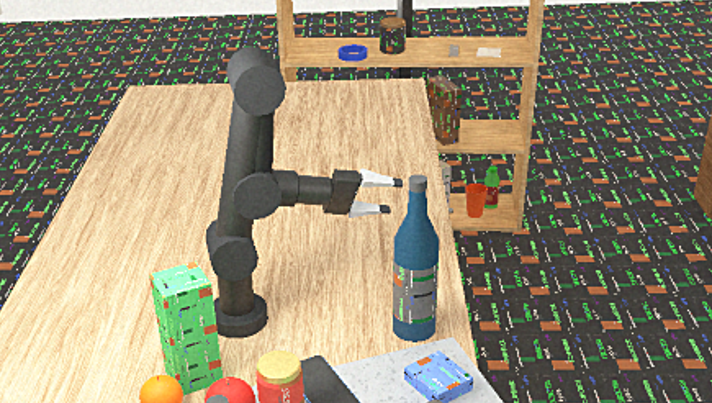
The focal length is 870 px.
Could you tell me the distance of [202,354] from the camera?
4.507 feet

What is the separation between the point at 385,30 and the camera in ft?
9.63

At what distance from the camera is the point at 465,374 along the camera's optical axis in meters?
1.39

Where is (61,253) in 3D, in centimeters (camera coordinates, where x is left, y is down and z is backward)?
(61.7, 10.7, -177.7)

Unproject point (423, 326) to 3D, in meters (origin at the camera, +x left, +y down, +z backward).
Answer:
(-0.115, 0.216, -1.496)

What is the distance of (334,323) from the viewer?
1.56 meters

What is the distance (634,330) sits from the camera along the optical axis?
2.68 meters

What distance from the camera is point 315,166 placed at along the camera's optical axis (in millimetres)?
2101

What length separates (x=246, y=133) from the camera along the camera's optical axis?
1.36m

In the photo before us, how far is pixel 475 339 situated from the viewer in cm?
264.8
